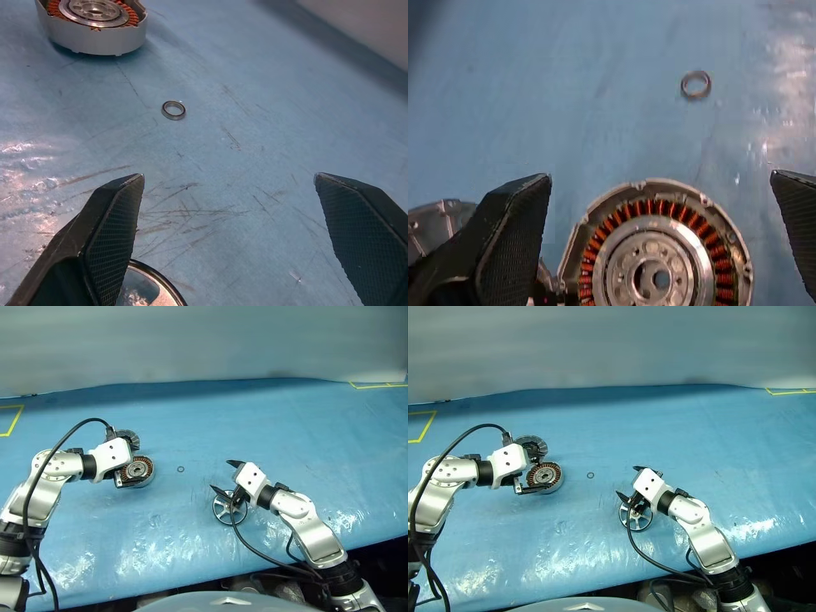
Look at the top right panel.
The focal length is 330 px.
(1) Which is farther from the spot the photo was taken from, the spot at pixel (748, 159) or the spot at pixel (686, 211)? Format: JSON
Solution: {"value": "spot at pixel (748, 159)"}
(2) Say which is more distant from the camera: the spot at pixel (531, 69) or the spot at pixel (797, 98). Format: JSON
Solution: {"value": "spot at pixel (531, 69)"}
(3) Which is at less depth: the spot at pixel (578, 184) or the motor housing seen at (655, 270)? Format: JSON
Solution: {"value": "motor housing seen at (655, 270)"}
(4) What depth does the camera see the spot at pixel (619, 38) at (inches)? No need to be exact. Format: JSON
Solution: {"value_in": 10}
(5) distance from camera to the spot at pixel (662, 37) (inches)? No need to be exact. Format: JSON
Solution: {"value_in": 9}
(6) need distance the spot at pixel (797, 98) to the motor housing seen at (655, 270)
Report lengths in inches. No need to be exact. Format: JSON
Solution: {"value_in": 5}
